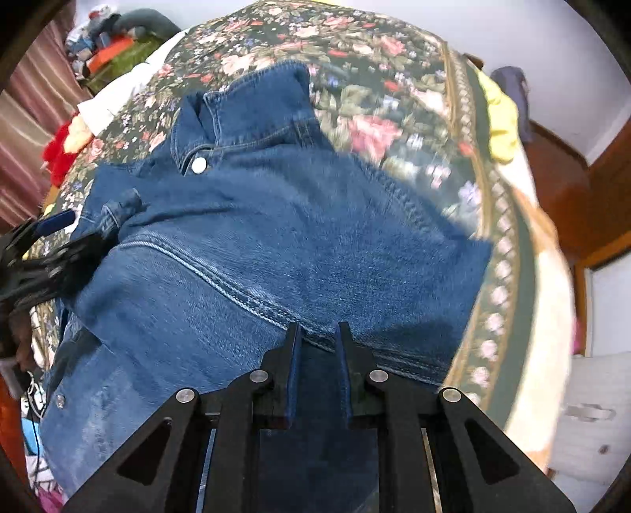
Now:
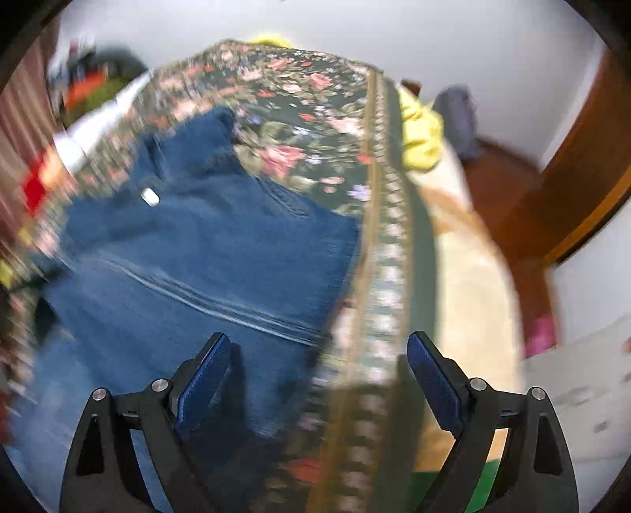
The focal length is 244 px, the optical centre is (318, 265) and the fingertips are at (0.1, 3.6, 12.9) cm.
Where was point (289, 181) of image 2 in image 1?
[386, 164]
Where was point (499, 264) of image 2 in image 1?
[569, 283]
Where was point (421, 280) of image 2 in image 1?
[522, 304]
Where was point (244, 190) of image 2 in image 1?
[338, 170]
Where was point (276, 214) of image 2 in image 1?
[388, 212]
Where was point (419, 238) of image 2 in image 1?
[523, 257]
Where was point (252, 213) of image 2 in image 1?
[350, 202]
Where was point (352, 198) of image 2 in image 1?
[464, 199]
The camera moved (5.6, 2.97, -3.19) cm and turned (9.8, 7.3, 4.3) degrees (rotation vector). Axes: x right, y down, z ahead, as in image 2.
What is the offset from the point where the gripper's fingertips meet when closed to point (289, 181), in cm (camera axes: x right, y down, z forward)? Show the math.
Match in image 1: (386, 164)
Lens distortion: too large to triangulate
Estimated depth: about 23.4 cm
Right of the camera: about -2.9 cm
Down from the camera: about -8.4 cm
From the fingertips = (right, down, depth) - fingertips = (-2.9, -8.4, 23.4) - (0.1, 3.6, 12.9) = (-3.0, -12.0, 10.5) cm
Between the fingers? no
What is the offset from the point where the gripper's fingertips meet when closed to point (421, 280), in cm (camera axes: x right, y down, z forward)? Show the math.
Match in image 1: (522, 304)
Lens distortion: too large to triangulate
Estimated depth: about 17.3 cm
Right of the camera: about 7.8 cm
Down from the camera: about 1.1 cm
From the fingertips = (right, down, depth) - fingertips = (7.8, 1.1, 17.3) - (0.1, 3.6, 12.9) = (7.7, -2.5, 4.4) cm
Between the fingers? no
